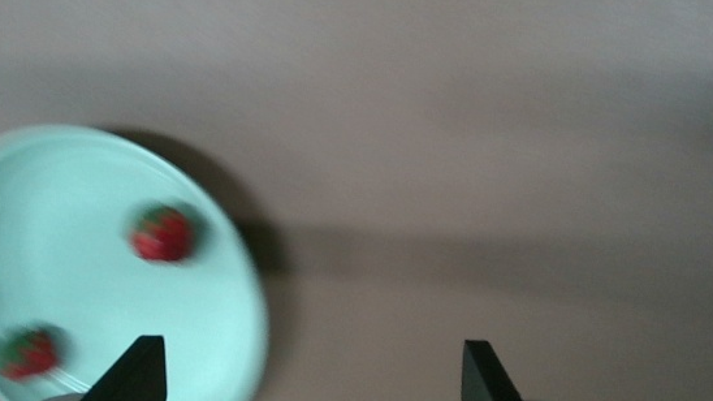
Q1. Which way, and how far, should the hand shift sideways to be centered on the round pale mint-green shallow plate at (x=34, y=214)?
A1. 17.5 cm to the left

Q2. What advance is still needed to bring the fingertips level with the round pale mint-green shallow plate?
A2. about 13.6 cm

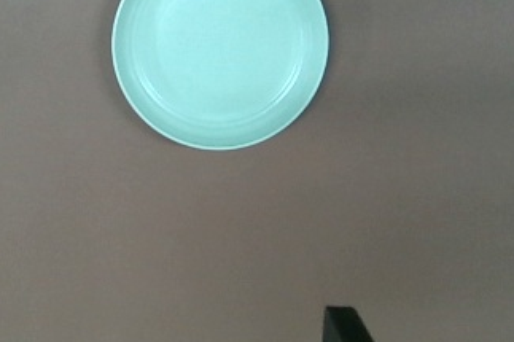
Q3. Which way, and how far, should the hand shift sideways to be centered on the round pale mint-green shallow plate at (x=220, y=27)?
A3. 4.6 cm to the right

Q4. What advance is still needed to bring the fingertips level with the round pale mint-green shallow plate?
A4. about 43.1 cm

